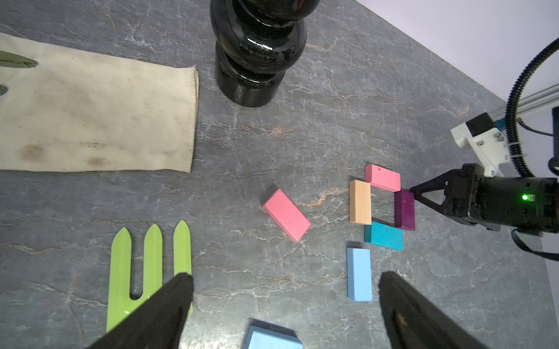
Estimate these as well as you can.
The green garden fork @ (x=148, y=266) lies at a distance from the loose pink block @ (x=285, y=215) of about 6 in.
